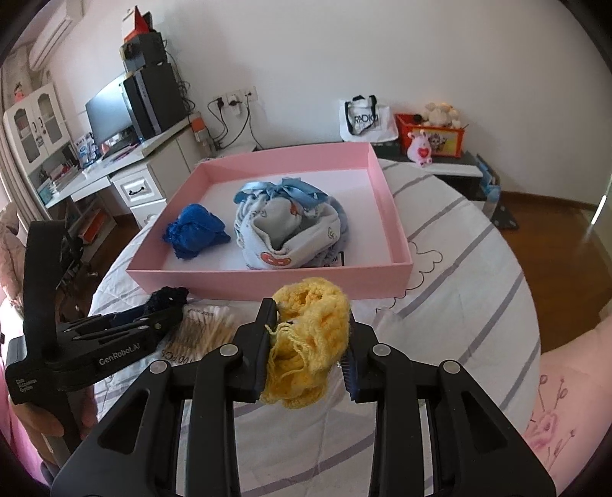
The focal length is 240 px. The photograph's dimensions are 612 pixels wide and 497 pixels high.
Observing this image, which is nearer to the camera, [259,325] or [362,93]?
[259,325]

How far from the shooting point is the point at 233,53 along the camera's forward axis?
0.89 meters

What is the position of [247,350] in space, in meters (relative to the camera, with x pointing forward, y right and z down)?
(0.078, -0.020, 0.037)

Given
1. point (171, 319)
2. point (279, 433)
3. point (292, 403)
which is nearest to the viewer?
point (292, 403)

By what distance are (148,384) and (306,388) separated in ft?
0.19

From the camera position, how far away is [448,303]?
177 mm

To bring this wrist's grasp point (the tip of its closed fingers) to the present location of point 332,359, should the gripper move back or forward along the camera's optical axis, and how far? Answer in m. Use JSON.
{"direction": "back", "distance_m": 0.050}

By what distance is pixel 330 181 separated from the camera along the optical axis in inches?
13.19

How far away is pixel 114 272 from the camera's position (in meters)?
0.27

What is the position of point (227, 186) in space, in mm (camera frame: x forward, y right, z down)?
(381, -130, -104)

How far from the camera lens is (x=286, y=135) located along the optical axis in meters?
1.23

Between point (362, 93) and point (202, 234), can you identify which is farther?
point (362, 93)

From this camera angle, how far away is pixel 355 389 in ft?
0.21

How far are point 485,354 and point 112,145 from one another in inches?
80.41

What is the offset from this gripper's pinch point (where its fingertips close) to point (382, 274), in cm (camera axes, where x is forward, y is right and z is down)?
(4.4, 6.0, -1.6)

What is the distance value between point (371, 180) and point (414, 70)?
1.08 meters

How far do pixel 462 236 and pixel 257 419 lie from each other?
27.1 cm

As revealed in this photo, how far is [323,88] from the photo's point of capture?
3.334 ft

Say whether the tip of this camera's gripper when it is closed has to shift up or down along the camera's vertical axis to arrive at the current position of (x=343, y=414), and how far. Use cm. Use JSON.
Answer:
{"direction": "down", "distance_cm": 8.2}

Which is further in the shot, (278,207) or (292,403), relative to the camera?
(278,207)

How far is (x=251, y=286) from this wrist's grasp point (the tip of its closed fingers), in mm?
80

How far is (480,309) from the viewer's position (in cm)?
16.4

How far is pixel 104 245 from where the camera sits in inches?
67.72

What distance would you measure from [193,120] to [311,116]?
0.66 m

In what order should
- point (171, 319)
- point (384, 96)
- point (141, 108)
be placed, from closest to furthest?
point (171, 319)
point (141, 108)
point (384, 96)

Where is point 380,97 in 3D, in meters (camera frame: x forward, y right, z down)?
(1.009, 0.403, -0.785)

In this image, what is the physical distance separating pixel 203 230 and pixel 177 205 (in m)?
0.11
